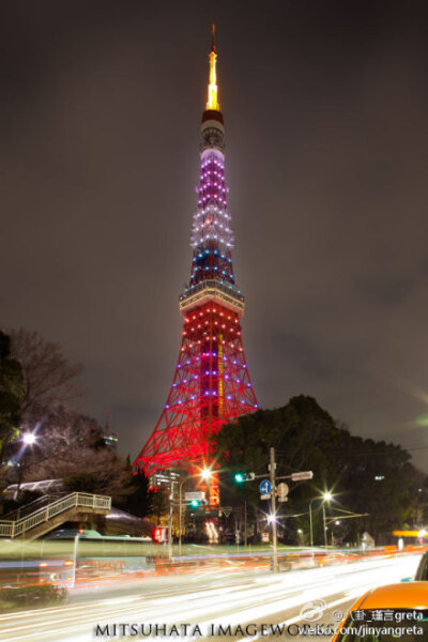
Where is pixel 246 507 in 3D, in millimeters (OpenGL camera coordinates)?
(3633, -20784, -51312)

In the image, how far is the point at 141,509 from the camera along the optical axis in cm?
4925

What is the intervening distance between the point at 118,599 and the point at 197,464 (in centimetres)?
6705

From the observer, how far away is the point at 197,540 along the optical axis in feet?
191

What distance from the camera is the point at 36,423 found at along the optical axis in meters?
31.2

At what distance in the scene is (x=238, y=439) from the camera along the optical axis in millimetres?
51969

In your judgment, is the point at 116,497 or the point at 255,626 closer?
the point at 255,626

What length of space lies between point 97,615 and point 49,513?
17702mm

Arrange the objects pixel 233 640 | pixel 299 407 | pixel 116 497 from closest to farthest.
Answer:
1. pixel 233 640
2. pixel 116 497
3. pixel 299 407

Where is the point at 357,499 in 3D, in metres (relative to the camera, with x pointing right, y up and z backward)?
(19.63, -24.30, -62.88)

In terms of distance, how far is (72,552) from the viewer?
66.5 feet

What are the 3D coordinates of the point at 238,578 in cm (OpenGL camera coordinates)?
(118, -1257, -2252)

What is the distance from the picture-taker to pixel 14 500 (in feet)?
101

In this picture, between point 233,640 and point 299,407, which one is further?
point 299,407

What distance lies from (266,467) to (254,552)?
8.57 m

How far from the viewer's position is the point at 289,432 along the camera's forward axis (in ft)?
173

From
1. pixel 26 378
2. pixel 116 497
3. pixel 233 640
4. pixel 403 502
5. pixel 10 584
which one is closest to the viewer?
pixel 233 640

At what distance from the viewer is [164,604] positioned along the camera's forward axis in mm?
12414

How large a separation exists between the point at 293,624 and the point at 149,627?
2810 millimetres

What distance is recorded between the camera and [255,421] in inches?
2119

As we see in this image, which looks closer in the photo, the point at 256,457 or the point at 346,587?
the point at 346,587

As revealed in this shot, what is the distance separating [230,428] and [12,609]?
42.7 m

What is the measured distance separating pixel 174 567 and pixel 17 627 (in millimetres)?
20471
